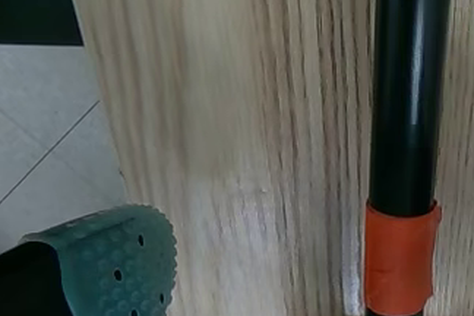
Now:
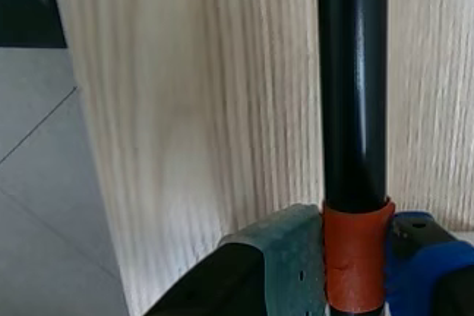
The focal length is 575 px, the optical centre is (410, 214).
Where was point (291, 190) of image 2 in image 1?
hidden
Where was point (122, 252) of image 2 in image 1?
out of view
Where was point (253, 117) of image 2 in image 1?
[333, 205]
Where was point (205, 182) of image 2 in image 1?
[272, 274]
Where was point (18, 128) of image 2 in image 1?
[80, 102]
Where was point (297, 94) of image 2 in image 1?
hidden
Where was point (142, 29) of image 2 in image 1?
[195, 101]
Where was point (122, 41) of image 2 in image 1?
[169, 115]
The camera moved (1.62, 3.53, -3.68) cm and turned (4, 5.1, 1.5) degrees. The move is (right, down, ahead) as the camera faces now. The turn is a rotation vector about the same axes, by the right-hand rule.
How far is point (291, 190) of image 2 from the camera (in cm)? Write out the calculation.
In image 1: hidden, so can't triangulate
Depth by eye ≈ 17.6 cm
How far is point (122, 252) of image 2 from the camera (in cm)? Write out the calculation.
In image 1: out of view, so can't triangulate
Depth by eye ≈ 18.2 cm
